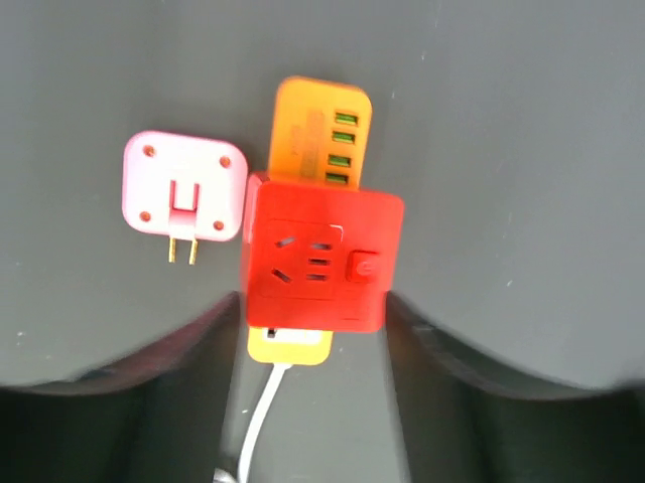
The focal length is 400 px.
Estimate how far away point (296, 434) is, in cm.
28.3
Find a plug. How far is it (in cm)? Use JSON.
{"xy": [320, 242], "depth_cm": 15.3}
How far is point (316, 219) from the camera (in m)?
0.15
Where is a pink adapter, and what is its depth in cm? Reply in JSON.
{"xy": [184, 181], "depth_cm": 21.3}
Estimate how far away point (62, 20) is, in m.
0.20
